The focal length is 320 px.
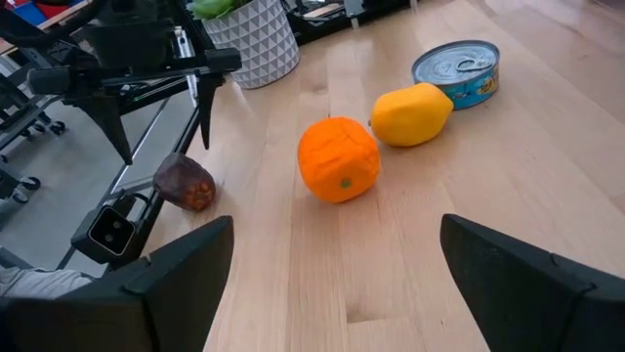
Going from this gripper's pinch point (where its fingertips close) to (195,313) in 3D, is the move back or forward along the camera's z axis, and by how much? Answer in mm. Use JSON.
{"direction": "back", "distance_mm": 30}

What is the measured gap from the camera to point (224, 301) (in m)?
0.270

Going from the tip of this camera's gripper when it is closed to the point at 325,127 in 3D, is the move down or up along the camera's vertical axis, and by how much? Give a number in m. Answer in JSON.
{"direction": "up", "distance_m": 0.058}

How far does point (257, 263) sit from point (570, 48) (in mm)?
387

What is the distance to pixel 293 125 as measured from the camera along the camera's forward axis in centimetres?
42.7

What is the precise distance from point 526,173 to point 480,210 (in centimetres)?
5.0

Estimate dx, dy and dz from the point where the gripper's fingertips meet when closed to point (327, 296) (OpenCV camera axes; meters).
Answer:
(0.002, 0.074, 0.129)

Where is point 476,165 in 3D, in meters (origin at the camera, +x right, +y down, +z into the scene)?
(0.142, -0.007, 0.272)

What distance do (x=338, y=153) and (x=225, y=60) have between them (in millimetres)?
152

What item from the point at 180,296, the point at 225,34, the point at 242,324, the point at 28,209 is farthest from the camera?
the point at 28,209

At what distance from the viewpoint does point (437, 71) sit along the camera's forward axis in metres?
0.337

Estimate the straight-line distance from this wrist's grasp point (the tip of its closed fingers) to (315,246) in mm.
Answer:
171

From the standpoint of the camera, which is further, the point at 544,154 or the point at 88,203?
the point at 88,203

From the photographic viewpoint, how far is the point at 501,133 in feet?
0.938

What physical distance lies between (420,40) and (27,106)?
14.847 ft

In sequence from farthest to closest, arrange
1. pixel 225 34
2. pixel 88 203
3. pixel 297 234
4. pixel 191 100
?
pixel 88 203 > pixel 191 100 > pixel 225 34 > pixel 297 234

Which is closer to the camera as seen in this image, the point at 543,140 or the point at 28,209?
the point at 543,140

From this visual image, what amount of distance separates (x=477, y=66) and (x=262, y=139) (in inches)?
10.54

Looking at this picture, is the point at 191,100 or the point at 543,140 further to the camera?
the point at 191,100

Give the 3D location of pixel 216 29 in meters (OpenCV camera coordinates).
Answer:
(-0.148, -0.223, 0.492)

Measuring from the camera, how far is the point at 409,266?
0.760 ft

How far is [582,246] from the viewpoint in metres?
0.199

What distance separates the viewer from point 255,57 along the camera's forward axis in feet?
1.682

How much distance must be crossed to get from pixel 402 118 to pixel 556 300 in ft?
0.801

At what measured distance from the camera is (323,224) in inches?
11.32

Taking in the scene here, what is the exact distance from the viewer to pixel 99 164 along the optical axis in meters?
2.765

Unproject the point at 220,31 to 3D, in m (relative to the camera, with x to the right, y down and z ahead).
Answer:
(-0.141, -0.220, 0.491)
